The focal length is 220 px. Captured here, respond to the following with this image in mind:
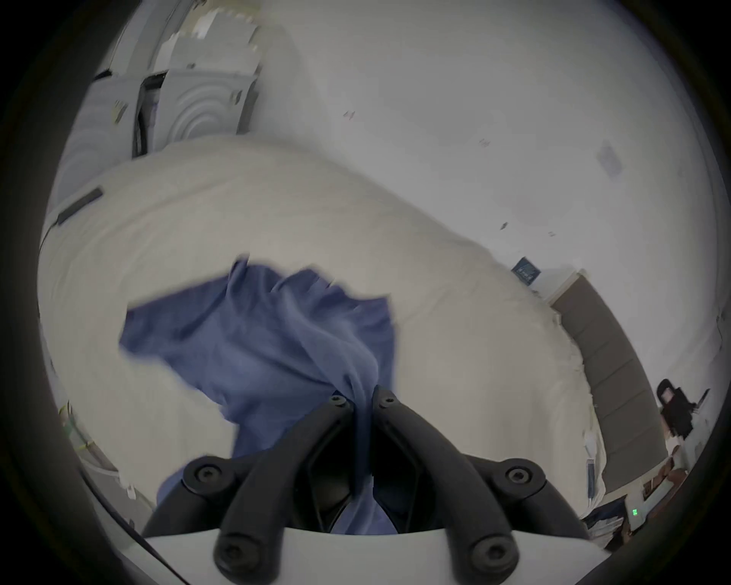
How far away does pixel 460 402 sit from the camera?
0.317 metres

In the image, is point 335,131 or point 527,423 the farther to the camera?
point 335,131

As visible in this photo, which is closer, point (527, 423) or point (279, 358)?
point (279, 358)

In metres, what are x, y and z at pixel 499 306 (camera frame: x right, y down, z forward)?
(0.437, 0.043, 0.621)

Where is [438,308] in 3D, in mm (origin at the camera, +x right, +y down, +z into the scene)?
(158, 34, 456)

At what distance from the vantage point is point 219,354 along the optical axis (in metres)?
0.194

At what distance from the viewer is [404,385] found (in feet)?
0.975

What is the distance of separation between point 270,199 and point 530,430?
2.718ft

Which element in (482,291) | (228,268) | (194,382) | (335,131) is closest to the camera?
(194,382)

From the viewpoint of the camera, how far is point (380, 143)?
0.908 m

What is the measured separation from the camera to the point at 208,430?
153 millimetres

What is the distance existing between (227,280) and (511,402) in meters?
0.579

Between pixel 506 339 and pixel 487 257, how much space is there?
579 mm

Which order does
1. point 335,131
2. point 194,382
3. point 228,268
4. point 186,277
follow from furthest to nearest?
point 335,131 > point 228,268 > point 186,277 > point 194,382

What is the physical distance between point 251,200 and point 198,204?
128mm

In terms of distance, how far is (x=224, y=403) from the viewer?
17.1 cm

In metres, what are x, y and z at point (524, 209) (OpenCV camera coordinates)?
(0.832, -0.443, 0.883)

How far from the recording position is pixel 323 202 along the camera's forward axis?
22.33 inches

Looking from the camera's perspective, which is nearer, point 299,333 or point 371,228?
point 299,333

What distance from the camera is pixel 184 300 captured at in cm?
21.3

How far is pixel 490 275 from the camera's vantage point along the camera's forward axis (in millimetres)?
784

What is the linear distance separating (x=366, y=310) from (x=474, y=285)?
45.2 centimetres

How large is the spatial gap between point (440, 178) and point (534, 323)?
0.794 m
